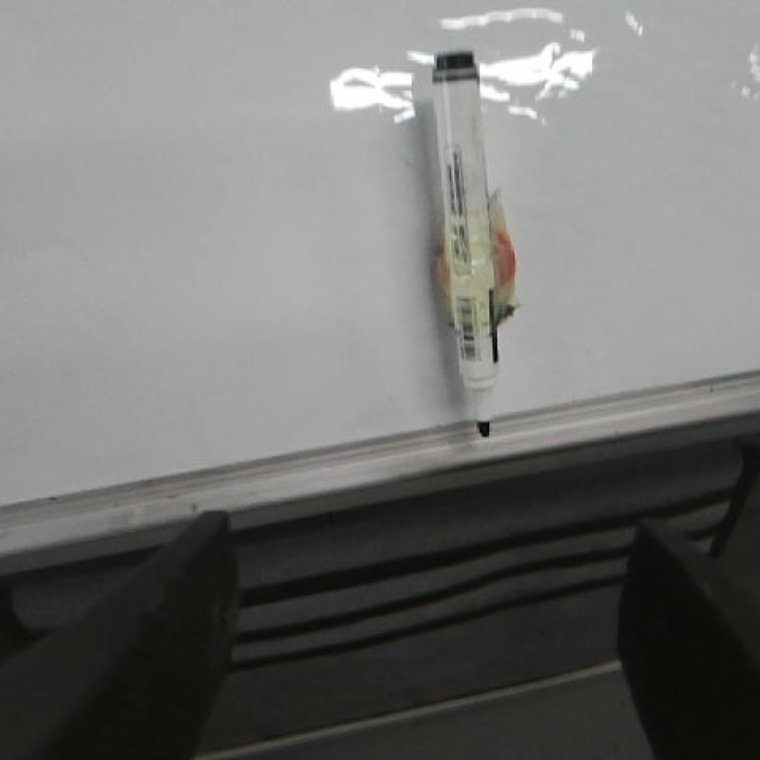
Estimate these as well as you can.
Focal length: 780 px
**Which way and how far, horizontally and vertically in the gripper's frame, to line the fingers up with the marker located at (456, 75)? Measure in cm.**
right: 1.0 cm, up: 6.6 cm

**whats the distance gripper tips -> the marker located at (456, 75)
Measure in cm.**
17.6 cm

